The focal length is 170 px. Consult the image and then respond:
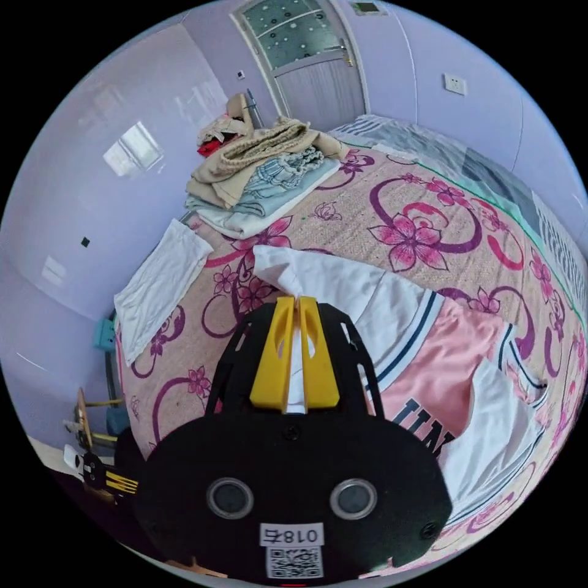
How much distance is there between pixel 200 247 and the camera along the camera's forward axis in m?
0.334

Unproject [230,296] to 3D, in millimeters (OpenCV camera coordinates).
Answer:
(-122, -8, 315)

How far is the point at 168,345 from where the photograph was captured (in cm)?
30.6

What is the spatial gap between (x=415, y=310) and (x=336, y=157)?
38.6 cm

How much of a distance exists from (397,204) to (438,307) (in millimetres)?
225

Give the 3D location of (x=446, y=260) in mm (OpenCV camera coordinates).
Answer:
(247, -64, 211)

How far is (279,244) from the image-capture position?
32.7cm

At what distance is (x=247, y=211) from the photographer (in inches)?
12.91

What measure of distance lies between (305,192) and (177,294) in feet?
1.228

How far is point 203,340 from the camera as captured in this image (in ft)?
0.960

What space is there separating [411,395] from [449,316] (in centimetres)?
12.0

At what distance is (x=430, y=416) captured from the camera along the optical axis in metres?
0.145

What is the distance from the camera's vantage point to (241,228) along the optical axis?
1.027ft

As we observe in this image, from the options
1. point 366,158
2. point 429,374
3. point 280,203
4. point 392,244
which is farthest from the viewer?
point 366,158

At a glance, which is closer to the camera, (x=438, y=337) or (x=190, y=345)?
(x=438, y=337)

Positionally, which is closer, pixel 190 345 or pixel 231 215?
pixel 190 345

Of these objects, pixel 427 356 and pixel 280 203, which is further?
pixel 280 203

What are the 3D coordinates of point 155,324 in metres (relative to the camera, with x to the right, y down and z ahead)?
(-0.332, 0.057, 0.329)

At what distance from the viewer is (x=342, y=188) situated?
342 millimetres

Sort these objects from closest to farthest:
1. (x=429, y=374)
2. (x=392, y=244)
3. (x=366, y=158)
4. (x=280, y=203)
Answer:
(x=429, y=374)
(x=392, y=244)
(x=280, y=203)
(x=366, y=158)

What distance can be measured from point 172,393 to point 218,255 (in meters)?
0.313

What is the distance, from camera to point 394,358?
19.1 cm

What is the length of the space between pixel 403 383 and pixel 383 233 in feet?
0.784
